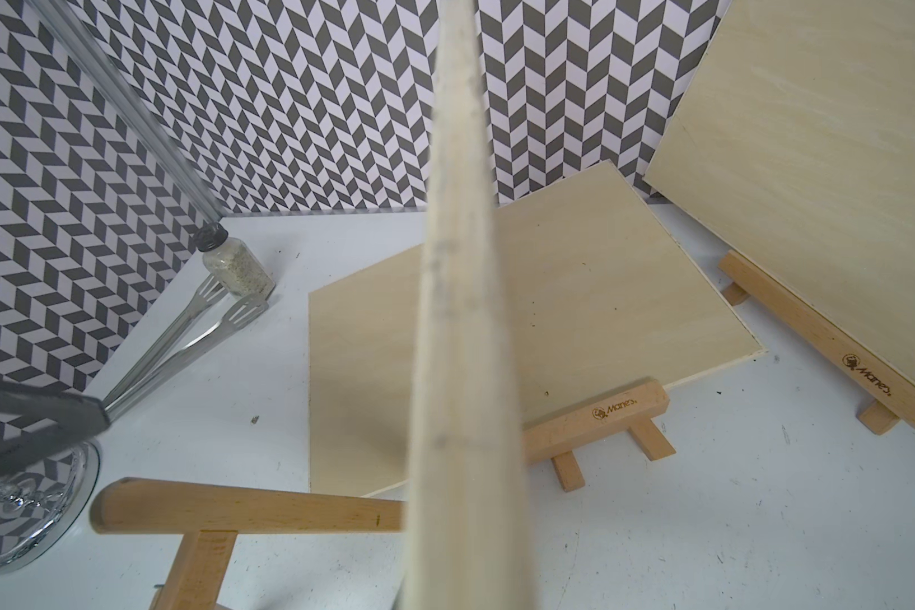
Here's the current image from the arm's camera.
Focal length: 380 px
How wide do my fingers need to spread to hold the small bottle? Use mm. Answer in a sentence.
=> The real-world width of the small bottle is close to 62 millimeters.
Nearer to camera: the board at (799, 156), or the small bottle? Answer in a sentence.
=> The board at (799, 156) and the small bottle differ in depth, and the closer of them is the board.
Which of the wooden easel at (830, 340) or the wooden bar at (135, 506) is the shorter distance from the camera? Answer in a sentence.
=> Comparing the wooden easel at (830, 340) and the wooden bar at (135, 506), the smaller distance from the camera belongs to the wooden bar.
